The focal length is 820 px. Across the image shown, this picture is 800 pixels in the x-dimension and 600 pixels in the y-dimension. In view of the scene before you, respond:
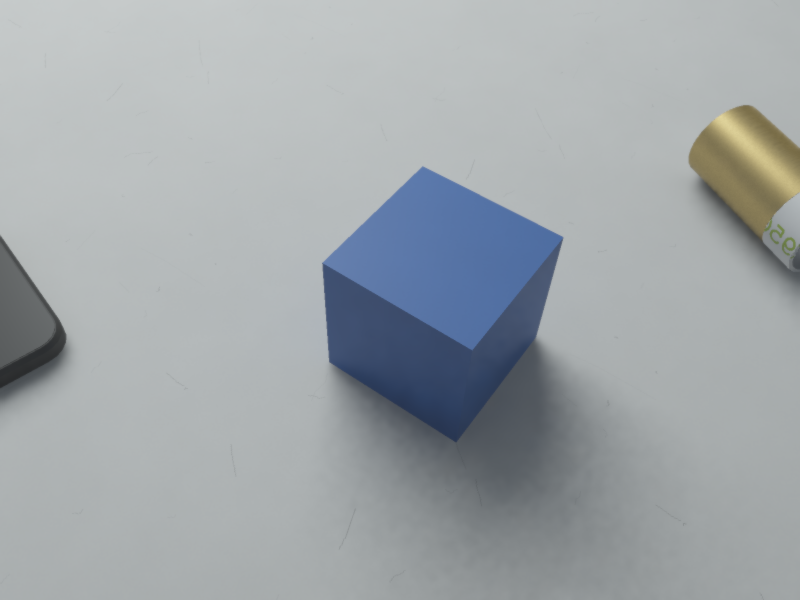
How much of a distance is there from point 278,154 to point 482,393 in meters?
0.15

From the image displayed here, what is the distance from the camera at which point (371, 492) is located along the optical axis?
25.0cm

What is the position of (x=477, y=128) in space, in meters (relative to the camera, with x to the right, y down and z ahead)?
(0.034, -0.075, 0.358)

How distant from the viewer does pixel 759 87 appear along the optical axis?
1.252 feet

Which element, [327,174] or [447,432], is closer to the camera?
[447,432]

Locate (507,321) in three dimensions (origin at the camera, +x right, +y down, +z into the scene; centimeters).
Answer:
(3.2, 0.6, 24.0)

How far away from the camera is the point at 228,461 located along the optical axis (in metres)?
0.26

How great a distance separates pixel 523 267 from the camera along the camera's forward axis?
240 millimetres

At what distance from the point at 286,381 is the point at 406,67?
0.588 ft

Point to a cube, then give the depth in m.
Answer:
(437,299), 0.232 m

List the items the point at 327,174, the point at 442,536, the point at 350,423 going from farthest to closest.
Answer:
the point at 327,174, the point at 350,423, the point at 442,536

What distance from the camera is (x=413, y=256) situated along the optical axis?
0.792 feet

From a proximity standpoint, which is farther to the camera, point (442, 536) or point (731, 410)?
point (731, 410)

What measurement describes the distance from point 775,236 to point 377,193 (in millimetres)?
151

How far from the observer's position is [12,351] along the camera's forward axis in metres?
0.27

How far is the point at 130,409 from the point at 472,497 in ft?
0.37

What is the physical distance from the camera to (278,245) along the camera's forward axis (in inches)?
12.28

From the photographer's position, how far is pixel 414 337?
0.771 ft
